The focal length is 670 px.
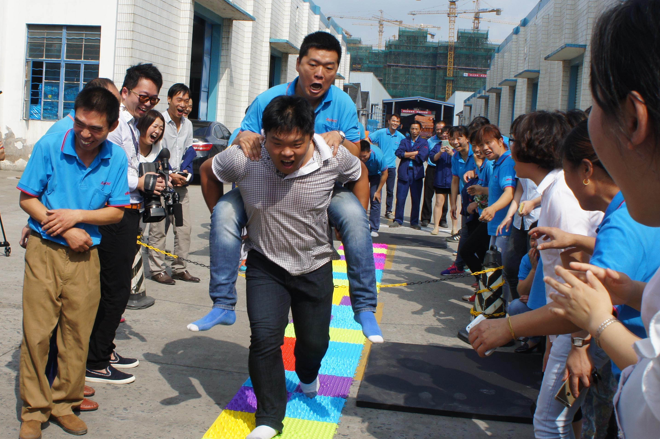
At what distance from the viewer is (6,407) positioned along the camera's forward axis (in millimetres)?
4046

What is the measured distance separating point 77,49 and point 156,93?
13153mm

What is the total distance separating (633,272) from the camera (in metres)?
2.57

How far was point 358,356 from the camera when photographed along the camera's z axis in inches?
218

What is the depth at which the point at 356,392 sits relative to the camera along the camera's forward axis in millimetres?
4768

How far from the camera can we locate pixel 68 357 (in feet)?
12.7

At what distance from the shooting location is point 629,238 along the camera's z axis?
8.45ft

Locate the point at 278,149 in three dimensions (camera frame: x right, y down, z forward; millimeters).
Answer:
(-282, -376, 3606)

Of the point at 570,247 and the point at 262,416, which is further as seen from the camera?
the point at 262,416

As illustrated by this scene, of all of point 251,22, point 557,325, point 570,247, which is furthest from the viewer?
point 251,22

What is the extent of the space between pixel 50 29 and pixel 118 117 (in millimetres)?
15243

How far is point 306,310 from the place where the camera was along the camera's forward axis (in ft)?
13.2

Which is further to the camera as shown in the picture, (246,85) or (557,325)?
(246,85)

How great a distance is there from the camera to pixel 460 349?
5913 millimetres

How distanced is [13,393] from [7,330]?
135cm

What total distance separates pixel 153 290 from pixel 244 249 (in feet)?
11.6

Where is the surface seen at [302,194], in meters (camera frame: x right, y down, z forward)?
(-0.16, -0.14, 3.84)

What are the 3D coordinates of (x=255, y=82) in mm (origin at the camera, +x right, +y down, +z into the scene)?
(-3088, -5688, 27499)

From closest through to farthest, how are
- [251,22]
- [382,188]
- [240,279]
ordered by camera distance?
[240,279] < [382,188] < [251,22]

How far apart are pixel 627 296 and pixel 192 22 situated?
20094 millimetres

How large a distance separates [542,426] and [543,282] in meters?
0.66

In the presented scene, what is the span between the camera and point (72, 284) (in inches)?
151

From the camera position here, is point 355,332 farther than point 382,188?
No
